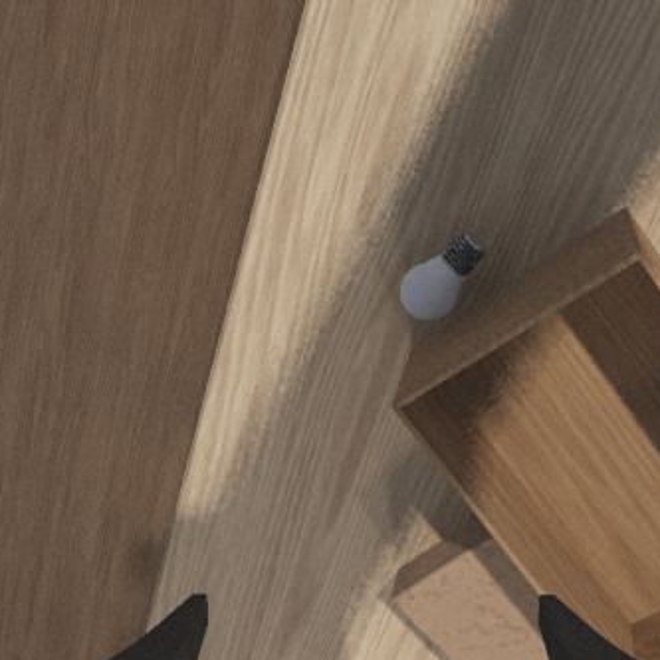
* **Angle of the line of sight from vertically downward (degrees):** 24°
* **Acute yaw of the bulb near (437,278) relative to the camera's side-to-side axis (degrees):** 51°
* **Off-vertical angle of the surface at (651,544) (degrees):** 90°
